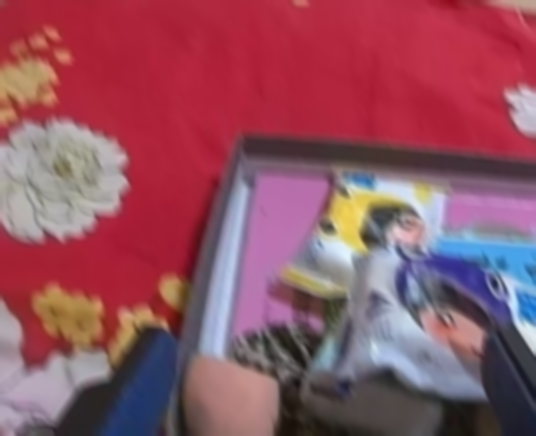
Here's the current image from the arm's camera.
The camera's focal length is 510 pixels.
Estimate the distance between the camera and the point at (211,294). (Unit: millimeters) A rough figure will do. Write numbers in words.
Two hundred fifty-three millimetres
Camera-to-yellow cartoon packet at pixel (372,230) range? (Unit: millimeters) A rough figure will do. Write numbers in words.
Two hundred eighty-six millimetres
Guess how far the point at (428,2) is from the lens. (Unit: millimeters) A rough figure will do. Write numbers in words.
Five hundred thirty-four millimetres
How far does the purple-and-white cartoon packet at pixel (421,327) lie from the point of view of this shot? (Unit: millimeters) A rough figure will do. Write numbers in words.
One hundred seventy millimetres
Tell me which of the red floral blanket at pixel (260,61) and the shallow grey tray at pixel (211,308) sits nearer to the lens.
The shallow grey tray
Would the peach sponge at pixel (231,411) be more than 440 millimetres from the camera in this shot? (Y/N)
N
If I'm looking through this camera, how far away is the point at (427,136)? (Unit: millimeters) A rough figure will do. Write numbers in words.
Three hundred seventy-eight millimetres
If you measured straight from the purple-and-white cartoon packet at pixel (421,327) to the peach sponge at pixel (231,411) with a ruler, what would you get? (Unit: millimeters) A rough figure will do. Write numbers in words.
Seventy-eight millimetres
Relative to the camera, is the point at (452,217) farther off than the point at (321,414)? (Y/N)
Y
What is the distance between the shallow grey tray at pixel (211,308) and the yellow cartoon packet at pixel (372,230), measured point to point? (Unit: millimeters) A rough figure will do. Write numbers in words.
One hundred two millimetres
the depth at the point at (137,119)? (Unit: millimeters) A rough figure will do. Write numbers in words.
Three hundred sixty-one millimetres
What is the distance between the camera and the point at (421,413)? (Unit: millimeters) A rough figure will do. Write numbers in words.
One hundred seventy-one millimetres
